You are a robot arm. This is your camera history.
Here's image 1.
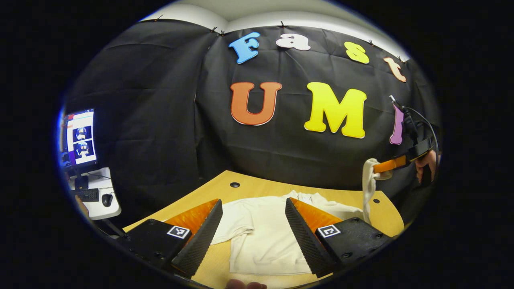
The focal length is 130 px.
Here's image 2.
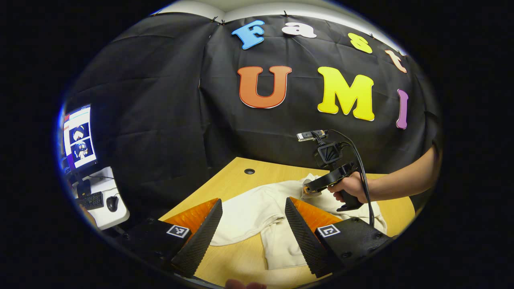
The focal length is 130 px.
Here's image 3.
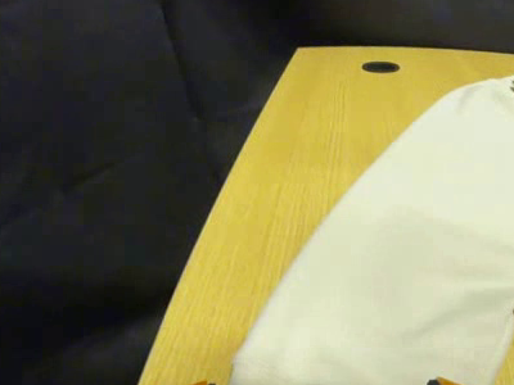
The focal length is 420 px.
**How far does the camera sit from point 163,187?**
approximately 0.770 m

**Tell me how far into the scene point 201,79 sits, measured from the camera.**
approximately 0.735 m

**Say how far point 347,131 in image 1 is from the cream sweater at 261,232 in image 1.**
approximately 0.634 m

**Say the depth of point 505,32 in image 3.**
approximately 0.569 m

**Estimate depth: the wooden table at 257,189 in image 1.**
approximately 0.589 m

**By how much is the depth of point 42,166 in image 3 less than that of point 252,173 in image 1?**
0.142 m

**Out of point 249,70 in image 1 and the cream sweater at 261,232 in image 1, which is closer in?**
the cream sweater at 261,232 in image 1

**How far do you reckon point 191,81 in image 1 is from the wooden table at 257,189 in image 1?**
approximately 0.845 m

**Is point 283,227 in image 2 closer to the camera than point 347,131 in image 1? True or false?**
true

